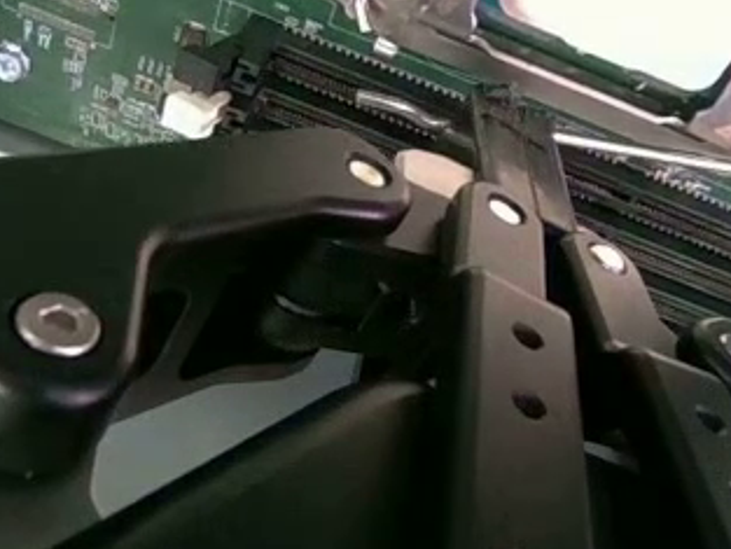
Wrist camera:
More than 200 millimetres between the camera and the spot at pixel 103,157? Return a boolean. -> False
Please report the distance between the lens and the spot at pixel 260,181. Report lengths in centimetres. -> 10.5 centimetres
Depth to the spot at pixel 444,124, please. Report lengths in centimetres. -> 16.5 centimetres
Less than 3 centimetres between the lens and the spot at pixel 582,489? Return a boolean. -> False
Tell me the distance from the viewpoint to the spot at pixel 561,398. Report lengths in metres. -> 0.090 metres
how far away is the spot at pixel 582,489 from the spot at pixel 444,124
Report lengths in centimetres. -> 9.7 centimetres
